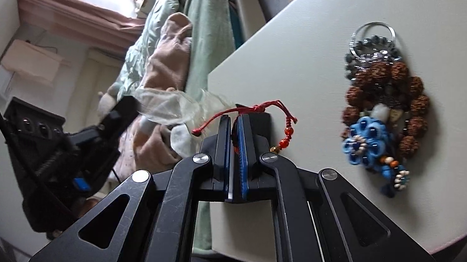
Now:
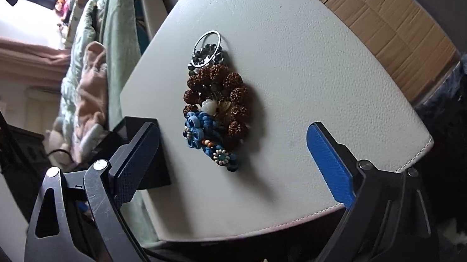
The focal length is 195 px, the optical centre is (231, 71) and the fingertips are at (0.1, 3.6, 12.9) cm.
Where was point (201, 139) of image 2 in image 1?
[381, 155]
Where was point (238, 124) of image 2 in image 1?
[414, 140]
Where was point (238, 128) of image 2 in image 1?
[415, 144]
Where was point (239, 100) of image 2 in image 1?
[424, 111]
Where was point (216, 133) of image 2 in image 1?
[392, 148]
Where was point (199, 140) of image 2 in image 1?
[378, 157]
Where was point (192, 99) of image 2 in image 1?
[360, 100]
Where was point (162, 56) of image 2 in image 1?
[286, 40]
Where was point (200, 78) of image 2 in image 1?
[378, 75]
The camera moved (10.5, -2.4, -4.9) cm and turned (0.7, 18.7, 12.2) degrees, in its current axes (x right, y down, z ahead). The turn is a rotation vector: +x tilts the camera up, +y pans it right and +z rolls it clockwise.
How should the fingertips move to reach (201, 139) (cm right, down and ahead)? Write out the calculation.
Same point in image 1: (381, 155)
Lens distortion: too large to triangulate
Estimated depth ~ 17.4 cm
Right of the camera ~ -2.8 cm
Down from the camera ~ 6.4 cm
Offset = (right, down, depth) - fingertips = (-2.8, 6.4, 17.4) - (0.1, 3.6, 12.9) = (-2.9, 2.8, 4.5) cm
Would closing now pinch that exact spot? no
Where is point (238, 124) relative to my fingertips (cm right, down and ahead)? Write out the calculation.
Same point in image 1: (414, 140)
Lens distortion: too large to triangulate
Estimated depth ~ 18.1 cm
Right of the camera ~ 0.6 cm
Down from the camera ~ 5.1 cm
Offset = (right, down, depth) - fingertips = (0.6, 5.1, 18.1) - (0.1, 3.6, 12.9) = (0.5, 1.5, 5.2) cm
Would closing now pinch that exact spot? no
